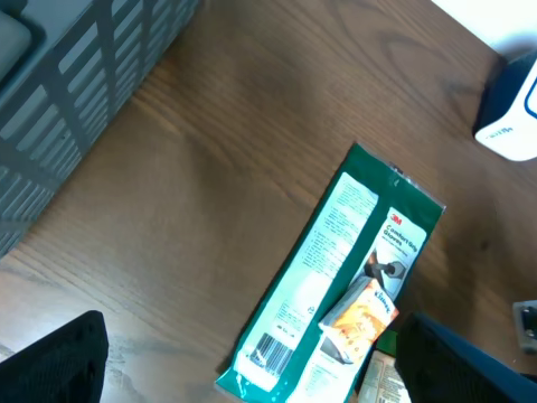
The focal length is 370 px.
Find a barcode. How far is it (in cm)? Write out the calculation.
Position in the image: (270, 357)
Endpoints: (256, 346), (285, 364)
Apparent span = √((285 - 256)² + (364 - 346)²) = 34 px
Real span ≈ 3.6 cm
Depth = focal length · real span / apparent span = 370 · 3.6 / 34 = 39.2 cm
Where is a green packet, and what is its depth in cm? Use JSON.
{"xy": [375, 217], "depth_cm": 41.5}
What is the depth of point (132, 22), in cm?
19.2
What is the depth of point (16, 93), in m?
0.128
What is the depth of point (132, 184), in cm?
35.6
